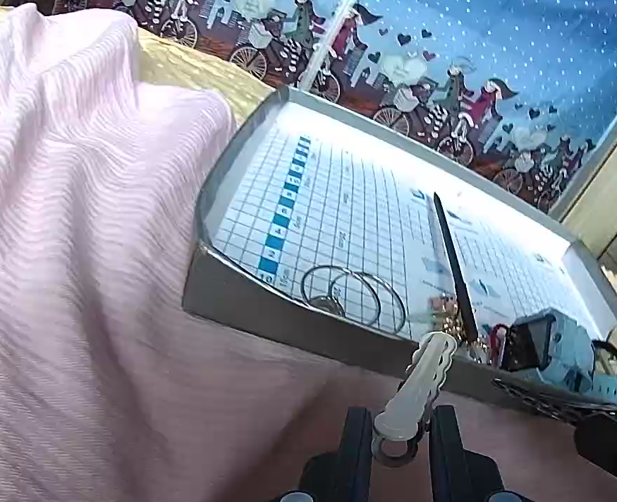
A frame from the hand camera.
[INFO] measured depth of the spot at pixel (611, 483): 6.8 inches
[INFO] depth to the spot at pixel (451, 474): 3.1 inches
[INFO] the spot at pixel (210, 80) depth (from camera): 15.5 inches
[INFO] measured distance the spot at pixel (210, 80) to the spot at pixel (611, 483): 17.9 inches
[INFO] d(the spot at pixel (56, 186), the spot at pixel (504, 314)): 11.2 inches
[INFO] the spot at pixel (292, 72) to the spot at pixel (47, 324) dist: 36.1 inches
